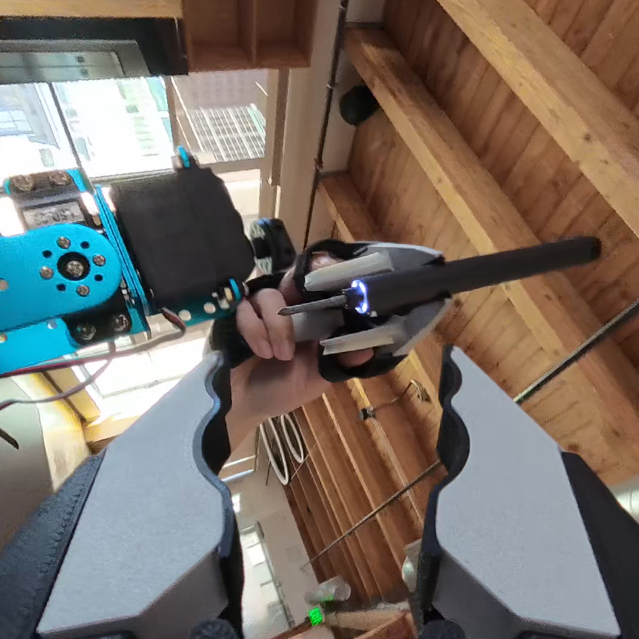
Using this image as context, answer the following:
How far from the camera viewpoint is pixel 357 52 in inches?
136.36

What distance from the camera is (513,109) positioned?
8.613 ft

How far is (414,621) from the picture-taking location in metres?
3.974

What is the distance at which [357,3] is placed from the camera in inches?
136.36

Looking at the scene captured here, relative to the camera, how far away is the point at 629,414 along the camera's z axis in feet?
6.454

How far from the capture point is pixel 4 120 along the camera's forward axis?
137.53 inches

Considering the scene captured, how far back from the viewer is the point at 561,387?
2585mm

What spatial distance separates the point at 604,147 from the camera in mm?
1844

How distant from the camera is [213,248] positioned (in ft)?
0.542
